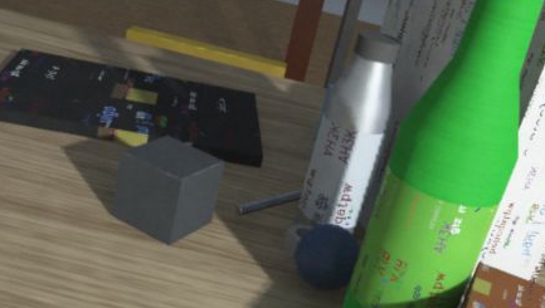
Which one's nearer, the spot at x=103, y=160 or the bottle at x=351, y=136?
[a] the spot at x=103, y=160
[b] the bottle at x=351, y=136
[b] the bottle at x=351, y=136
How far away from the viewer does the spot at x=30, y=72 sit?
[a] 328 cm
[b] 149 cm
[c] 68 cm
[c] 68 cm
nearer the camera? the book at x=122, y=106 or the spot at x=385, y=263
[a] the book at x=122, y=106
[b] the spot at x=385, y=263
[b] the spot at x=385, y=263
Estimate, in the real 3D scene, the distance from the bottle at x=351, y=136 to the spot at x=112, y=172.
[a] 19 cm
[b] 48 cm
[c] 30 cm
[a] 19 cm
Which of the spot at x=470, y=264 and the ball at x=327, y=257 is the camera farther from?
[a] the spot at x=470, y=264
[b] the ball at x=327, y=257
[b] the ball at x=327, y=257
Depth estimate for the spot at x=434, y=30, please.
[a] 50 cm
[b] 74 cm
[a] 50 cm
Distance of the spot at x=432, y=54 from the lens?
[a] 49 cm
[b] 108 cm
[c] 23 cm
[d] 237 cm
[a] 49 cm
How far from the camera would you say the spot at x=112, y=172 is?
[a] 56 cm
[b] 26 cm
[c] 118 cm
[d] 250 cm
[a] 56 cm
